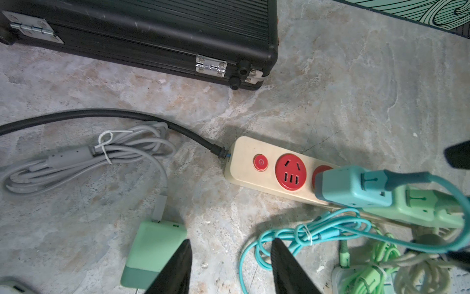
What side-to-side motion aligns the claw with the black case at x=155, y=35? 0.07 m left.
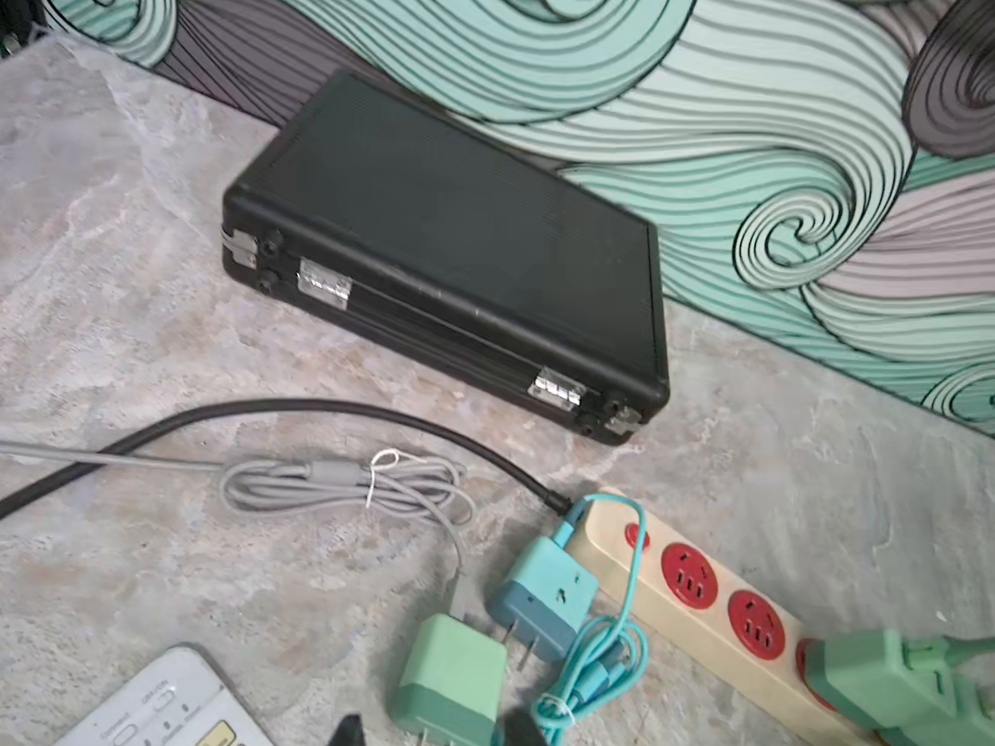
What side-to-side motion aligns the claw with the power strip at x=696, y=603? 0.15 m right.
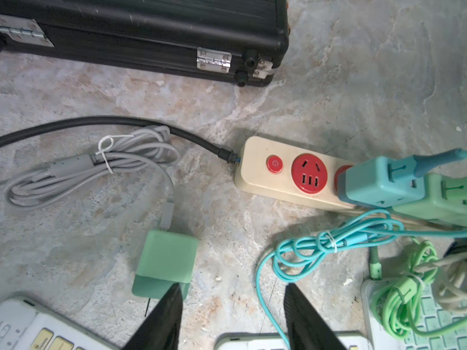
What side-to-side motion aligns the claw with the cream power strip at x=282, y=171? 0.05 m right.
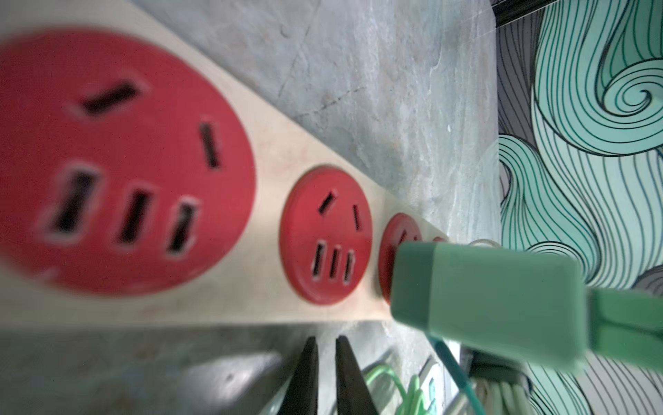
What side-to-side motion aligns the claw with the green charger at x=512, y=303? 0.05 m right.
